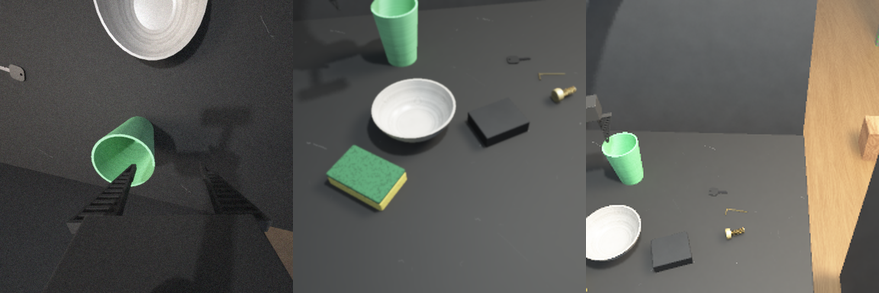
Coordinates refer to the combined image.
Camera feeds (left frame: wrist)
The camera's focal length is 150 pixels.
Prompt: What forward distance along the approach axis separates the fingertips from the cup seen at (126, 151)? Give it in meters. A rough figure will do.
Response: 0.10 m

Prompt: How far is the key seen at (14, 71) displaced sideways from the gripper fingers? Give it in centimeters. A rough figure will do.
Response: 26 cm to the left

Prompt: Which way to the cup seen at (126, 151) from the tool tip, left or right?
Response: left

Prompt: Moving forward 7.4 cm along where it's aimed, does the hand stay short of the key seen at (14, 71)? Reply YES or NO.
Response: YES

